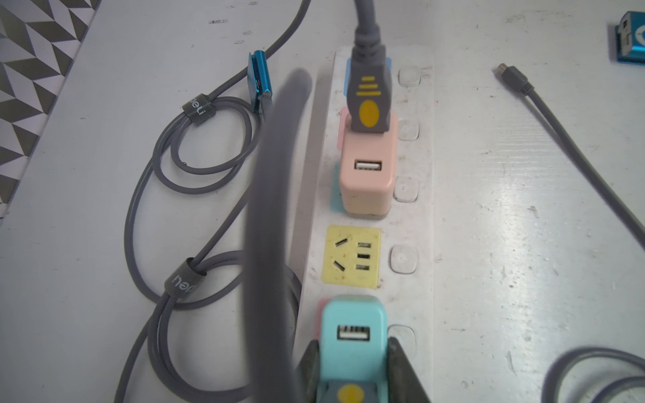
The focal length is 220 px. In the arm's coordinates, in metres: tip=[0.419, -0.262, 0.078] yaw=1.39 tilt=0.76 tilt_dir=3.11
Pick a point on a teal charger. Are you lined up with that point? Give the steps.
Teal charger: pixel (346, 345)
Where the gripper would land, going straight down: (356, 321)
Gap right in the image ≈ 0.003 m
Gap up in the image ≈ 0.003 m
Image right, in the arm's axes = (cos(yaw), sin(yaw)) = (cos(1.39), sin(1.39)) = (0.180, 0.984)
Image up, in the arm's axes = (-sin(yaw), cos(yaw)) = (-0.984, 0.180)
Move = gap right × image right + gap up × image up = 0.003 × (0.180, 0.984) + 0.003 × (-0.984, 0.180) = (-0.002, 0.003) m
Target = tip + move = (0.419, -0.262) + (-0.002, 0.003) = (0.417, -0.259) m
Distance to move = √((-0.002)² + 0.003²) = 0.004 m
Lined up (within 0.02 m)? 0.004 < 0.02, so yes
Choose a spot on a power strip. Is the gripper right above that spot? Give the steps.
Power strip: pixel (404, 291)
Where the gripper would land, going straight down: (356, 321)
Gap right in the image ≈ 0.030 m
Gap up in the image ≈ 0.020 m
Image right, in the arm's axes = (cos(yaw), sin(yaw)) = (cos(1.39), sin(1.39)) = (0.180, 0.984)
Image up, in the arm's axes = (-sin(yaw), cos(yaw)) = (-0.984, 0.180)
Move = gap right × image right + gap up × image up = 0.030 × (0.180, 0.984) + 0.020 × (-0.984, 0.180) = (-0.014, 0.033) m
Target = tip + move = (0.419, -0.262) + (-0.014, 0.033) = (0.405, -0.229) m
Distance to move = √((-0.014)² + 0.033²) = 0.036 m
Lined up (within 0.02 m)? 0.036 ≥ 0.02, so no
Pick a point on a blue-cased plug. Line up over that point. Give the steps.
Blue-cased plug: pixel (258, 80)
Where the gripper would land, going straight down: (356, 321)
Gap right in the image ≈ -0.074 m
Gap up in the image ≈ 0.178 m
Image right, in the arm's axes = (cos(yaw), sin(yaw)) = (cos(1.39), sin(1.39)) = (0.180, 0.984)
Image up, in the arm's axes = (-sin(yaw), cos(yaw)) = (-0.984, 0.180)
Move = gap right × image right + gap up × image up = -0.074 × (0.180, 0.984) + 0.178 × (-0.984, 0.180) = (-0.188, -0.041) m
Target = tip + move = (0.419, -0.262) + (-0.188, -0.041) = (0.231, -0.303) m
Distance to move = √((-0.188)² + (-0.041)²) = 0.192 m
Lined up already (within 0.02 m)? 0.192 ≥ 0.02, so no
